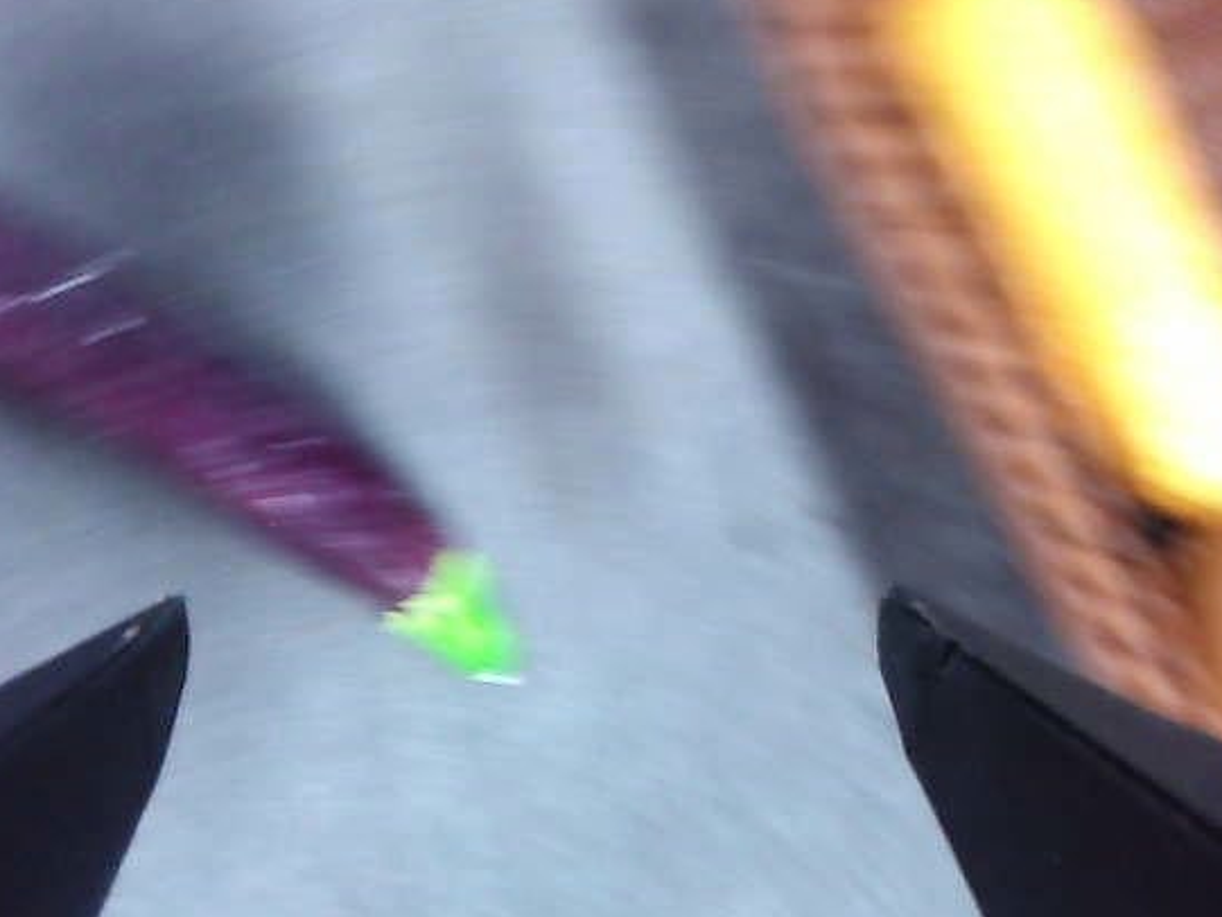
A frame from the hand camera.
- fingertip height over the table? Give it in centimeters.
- The drop is 12.4 cm.
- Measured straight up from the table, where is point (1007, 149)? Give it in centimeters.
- It's 8.1 cm up.
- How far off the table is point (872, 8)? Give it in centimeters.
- Its height is 7.7 cm.
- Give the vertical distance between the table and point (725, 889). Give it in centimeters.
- Its height is 0.0 cm.
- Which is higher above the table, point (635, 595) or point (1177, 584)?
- Point (1177, 584) is higher.
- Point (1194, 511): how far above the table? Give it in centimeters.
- It's 6.4 cm up.
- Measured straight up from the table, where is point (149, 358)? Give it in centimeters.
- It's 3.7 cm up.
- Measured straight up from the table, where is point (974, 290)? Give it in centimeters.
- Its height is 6.5 cm.
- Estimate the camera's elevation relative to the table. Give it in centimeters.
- The camera is at 25.2 cm.
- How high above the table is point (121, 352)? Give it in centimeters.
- It's 3.7 cm up.
